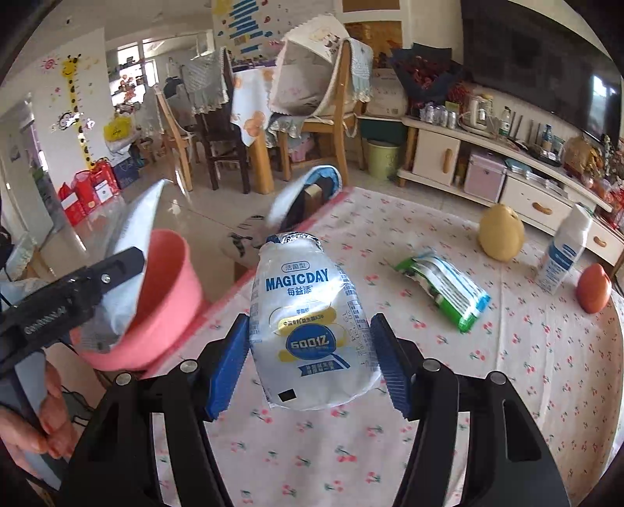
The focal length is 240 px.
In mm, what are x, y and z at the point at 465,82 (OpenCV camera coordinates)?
(902, -1042, 918)

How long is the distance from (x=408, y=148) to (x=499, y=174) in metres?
0.552

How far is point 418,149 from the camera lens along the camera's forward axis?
1172 millimetres

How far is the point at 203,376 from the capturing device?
0.225ft

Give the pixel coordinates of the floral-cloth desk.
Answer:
(546, 364)

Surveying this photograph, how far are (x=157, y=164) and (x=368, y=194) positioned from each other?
3.218m

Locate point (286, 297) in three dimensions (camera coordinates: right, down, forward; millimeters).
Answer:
(-13, 18, 109)

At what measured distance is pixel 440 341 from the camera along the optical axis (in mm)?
212

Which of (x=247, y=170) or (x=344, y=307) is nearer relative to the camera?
(x=344, y=307)

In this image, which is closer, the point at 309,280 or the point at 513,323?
the point at 309,280

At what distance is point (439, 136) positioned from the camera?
3.415 ft

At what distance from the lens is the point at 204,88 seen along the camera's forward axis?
0.962 metres

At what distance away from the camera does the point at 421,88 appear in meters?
0.965

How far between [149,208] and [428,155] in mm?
1377

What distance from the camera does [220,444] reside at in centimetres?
14.8

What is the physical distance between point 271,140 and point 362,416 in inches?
59.52

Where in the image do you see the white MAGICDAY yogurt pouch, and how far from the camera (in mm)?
[312, 328], 104 mm

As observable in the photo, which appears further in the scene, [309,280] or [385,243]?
[385,243]

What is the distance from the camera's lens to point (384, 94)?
1.186 meters
